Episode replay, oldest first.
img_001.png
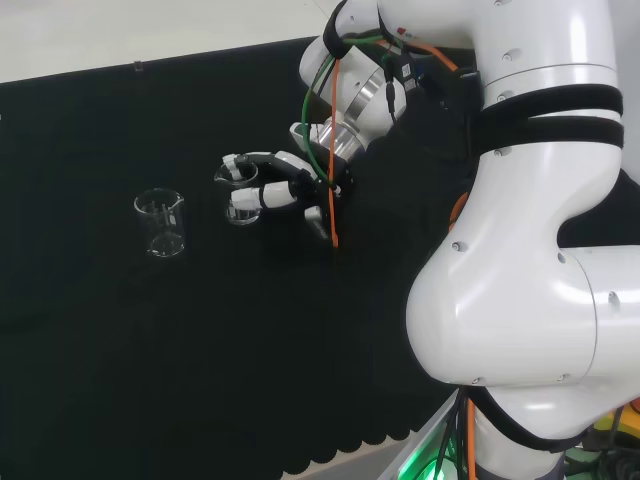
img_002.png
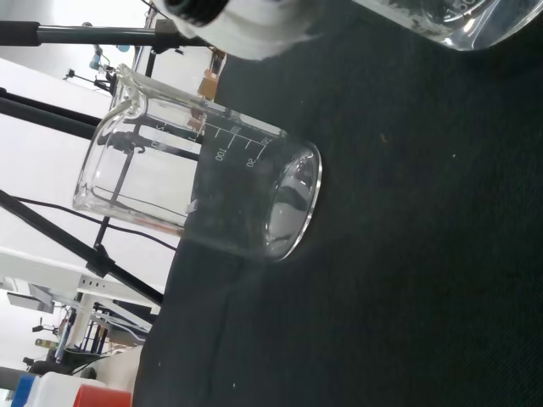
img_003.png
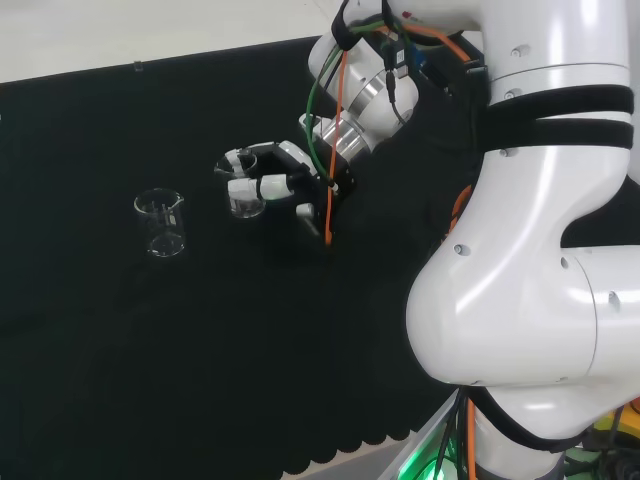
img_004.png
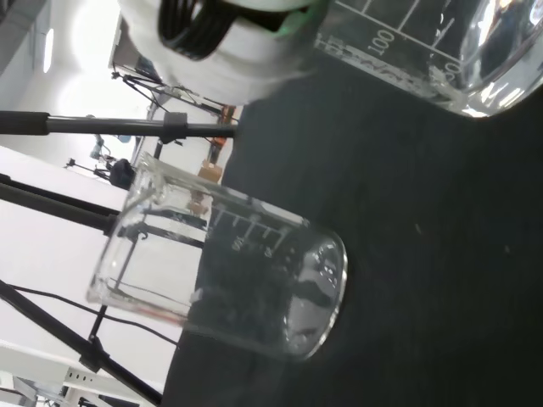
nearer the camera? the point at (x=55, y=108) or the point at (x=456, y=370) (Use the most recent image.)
The point at (x=456, y=370).
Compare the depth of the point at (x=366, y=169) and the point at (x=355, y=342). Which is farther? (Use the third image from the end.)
The point at (x=366, y=169).
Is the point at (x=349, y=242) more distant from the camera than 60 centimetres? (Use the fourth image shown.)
No.
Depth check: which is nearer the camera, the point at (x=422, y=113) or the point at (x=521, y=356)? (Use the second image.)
The point at (x=521, y=356).
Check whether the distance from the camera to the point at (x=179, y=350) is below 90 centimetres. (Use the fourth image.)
Yes.
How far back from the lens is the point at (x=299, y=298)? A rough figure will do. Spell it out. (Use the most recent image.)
Twenty-three centimetres.
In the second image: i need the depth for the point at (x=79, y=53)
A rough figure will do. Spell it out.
Six hundred fifty-one centimetres.
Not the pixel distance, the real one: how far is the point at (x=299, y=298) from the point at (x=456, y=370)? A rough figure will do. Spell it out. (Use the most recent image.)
Nine centimetres.
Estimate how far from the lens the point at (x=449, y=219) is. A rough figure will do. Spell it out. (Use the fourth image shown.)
Seventeen centimetres.
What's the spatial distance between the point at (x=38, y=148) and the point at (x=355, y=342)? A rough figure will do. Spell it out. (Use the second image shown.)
Two hundred sixteen centimetres.
